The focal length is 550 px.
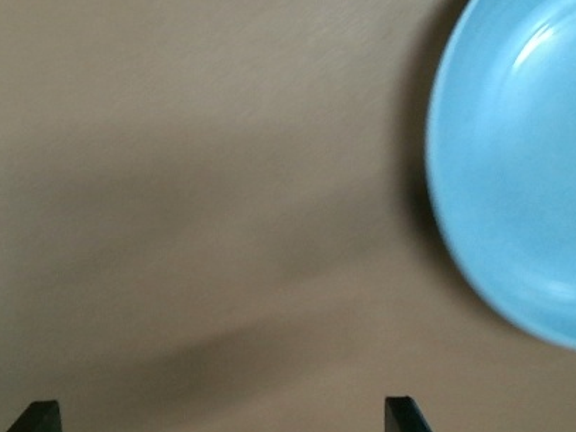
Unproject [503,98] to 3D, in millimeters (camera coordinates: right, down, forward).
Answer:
(95, -52, 245)

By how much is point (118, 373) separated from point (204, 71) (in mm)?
144

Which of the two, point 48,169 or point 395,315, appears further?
point 395,315

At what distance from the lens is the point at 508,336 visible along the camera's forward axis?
0.892 feet

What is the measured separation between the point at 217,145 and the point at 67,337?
0.368ft

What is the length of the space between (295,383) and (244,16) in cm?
17.0

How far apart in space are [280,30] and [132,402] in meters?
0.184

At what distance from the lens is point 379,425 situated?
0.273 meters

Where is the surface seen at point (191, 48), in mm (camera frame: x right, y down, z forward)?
(-41, -72, 232)

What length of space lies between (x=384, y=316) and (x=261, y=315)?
2.30 inches

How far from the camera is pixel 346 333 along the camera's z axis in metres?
0.262

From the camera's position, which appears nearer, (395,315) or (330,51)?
(330,51)

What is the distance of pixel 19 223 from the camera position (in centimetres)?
23.6

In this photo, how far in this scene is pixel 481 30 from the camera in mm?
231

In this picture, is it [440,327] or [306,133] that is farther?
[440,327]

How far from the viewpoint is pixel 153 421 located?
259 mm

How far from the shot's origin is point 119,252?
0.243 metres

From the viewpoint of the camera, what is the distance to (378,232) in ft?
0.836

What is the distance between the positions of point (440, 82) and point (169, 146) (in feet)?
0.381

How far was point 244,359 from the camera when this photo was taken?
10.18 inches

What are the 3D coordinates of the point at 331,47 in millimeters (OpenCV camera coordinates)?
(19, -73, 238)
